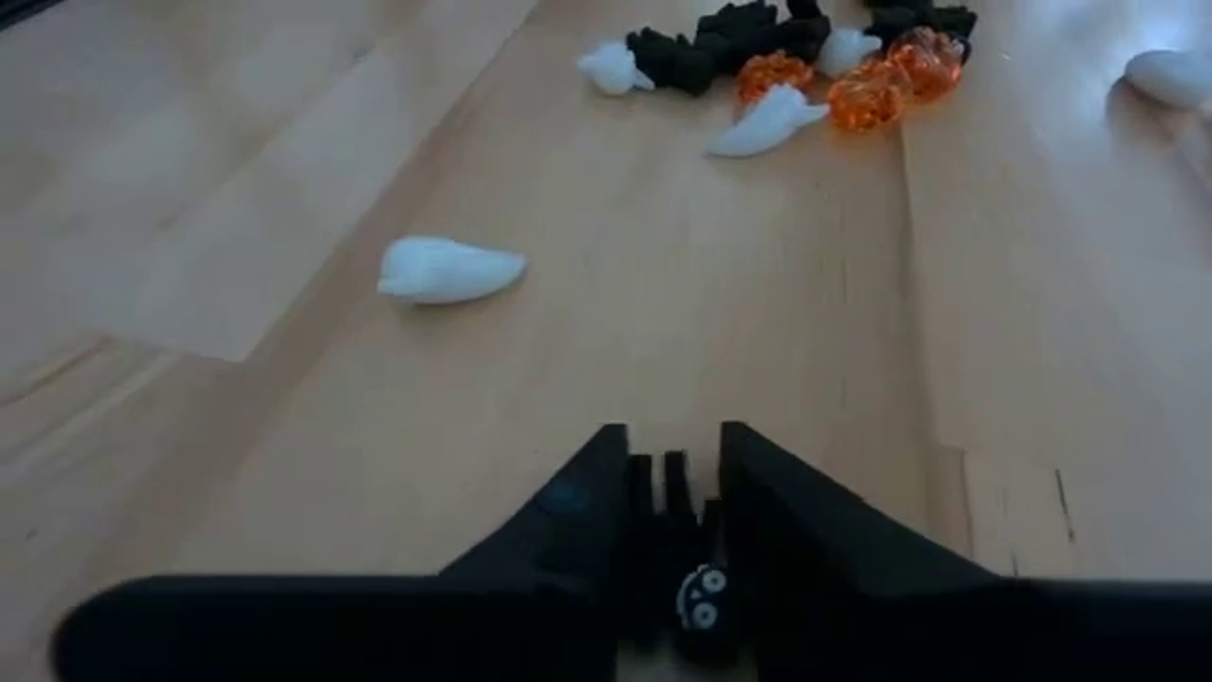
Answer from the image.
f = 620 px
What length does the small white ghost at (440, 271) have? (Unit: cm) Return JSON. -> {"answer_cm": 2.7}
